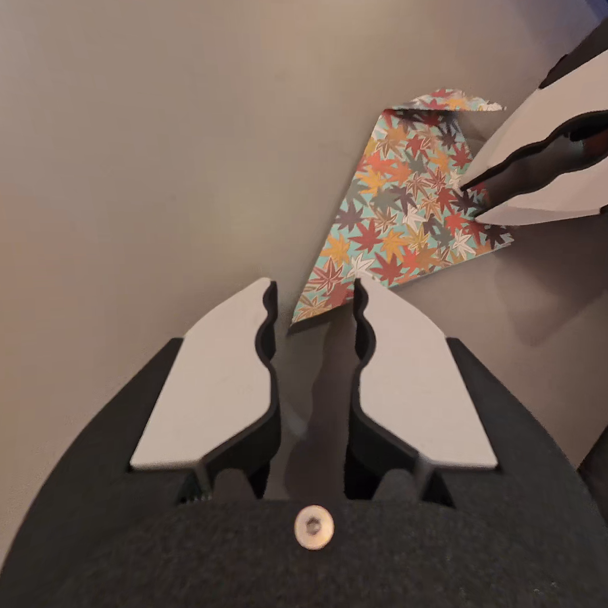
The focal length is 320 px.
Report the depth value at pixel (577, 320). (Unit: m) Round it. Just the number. 0.20
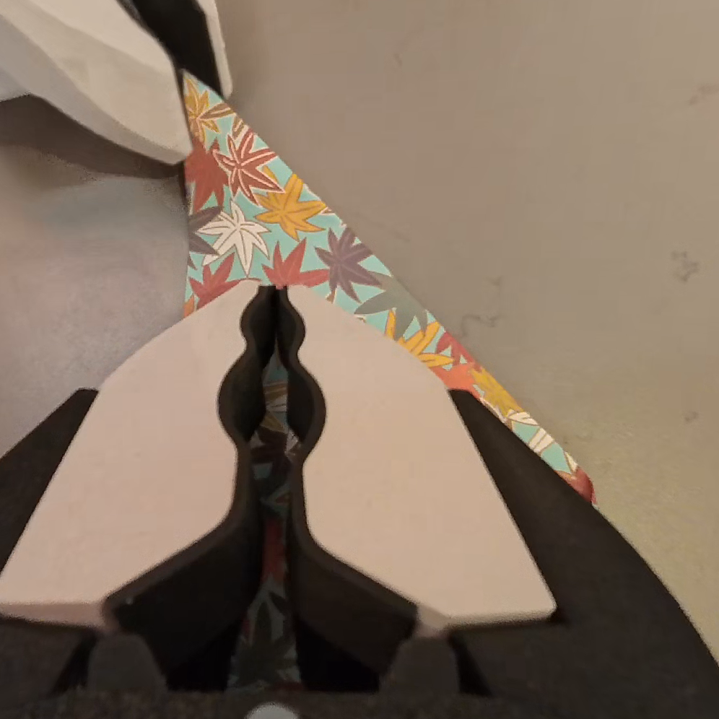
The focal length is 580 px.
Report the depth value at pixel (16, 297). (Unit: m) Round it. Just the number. 0.14
